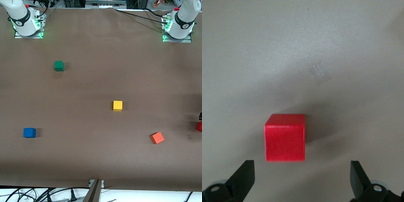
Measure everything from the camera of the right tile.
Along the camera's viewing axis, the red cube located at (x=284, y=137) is twenty centimetres out.
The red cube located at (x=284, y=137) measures five centimetres across.
